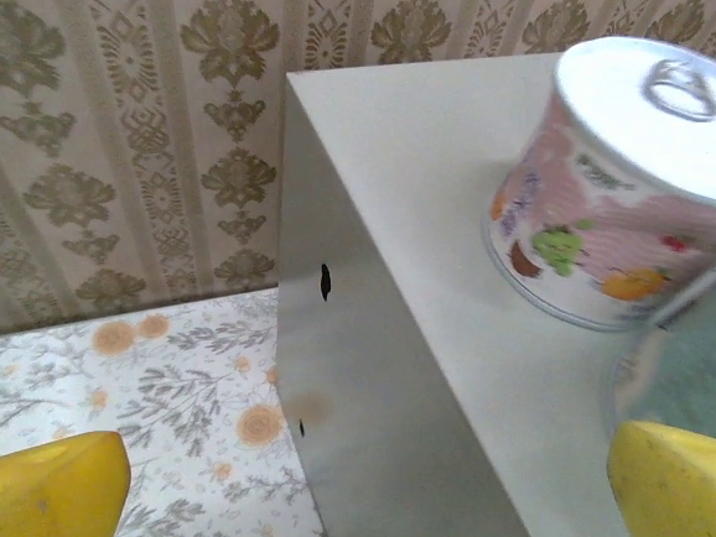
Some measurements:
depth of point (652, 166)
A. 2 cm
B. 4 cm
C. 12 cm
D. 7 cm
C. 12 cm

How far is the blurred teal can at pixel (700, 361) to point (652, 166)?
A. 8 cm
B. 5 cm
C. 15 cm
B. 5 cm

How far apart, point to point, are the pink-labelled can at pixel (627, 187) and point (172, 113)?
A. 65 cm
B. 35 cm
B. 35 cm

